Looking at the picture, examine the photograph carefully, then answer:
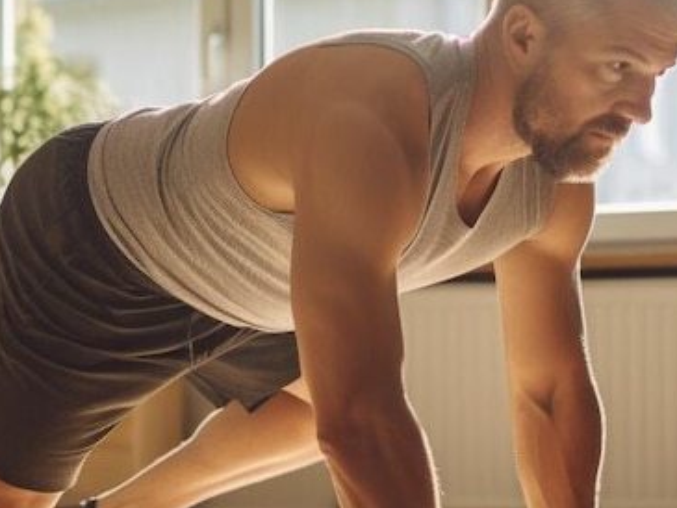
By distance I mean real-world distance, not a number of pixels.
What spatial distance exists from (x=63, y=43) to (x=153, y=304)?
3.39 metres

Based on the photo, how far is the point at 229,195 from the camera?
2151mm

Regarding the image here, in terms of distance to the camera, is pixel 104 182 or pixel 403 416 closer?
pixel 403 416

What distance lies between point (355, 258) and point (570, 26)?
13.6 inches

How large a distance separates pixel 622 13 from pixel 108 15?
142 inches

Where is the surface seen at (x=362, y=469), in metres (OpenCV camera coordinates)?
(0.02, 0.20, 1.90)

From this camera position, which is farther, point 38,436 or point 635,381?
point 635,381

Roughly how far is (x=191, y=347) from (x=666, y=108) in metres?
2.69

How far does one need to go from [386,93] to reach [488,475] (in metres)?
2.77

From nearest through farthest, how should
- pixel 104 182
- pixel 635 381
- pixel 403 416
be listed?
pixel 403 416, pixel 104 182, pixel 635 381

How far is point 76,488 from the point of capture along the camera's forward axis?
5.11 metres

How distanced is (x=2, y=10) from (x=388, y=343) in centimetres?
398

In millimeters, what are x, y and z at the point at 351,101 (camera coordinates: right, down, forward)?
(12, -149, 1986)

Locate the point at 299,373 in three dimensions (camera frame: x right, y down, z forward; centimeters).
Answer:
(-5, 15, 256)

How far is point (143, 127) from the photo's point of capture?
90.5 inches

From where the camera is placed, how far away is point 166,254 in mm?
2228

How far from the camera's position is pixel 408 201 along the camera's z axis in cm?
196

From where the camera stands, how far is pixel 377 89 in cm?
201

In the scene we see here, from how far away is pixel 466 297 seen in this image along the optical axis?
4.73 m

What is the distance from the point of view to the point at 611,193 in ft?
15.9

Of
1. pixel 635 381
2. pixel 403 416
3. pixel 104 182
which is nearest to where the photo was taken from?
pixel 403 416

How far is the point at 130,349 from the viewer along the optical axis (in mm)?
2294
